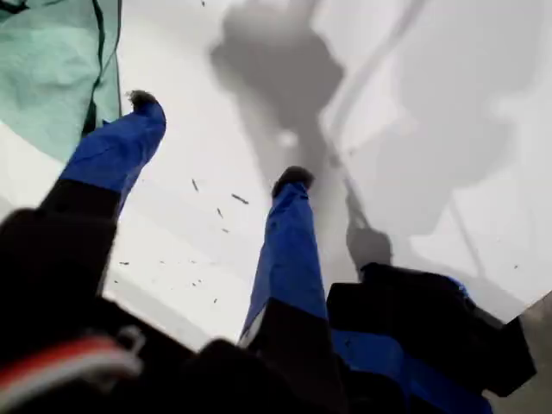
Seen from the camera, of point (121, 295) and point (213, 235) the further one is point (121, 295).
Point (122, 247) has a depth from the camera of 0.374 m.
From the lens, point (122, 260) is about 0.383 m away.
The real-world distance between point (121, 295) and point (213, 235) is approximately 0.145 m.
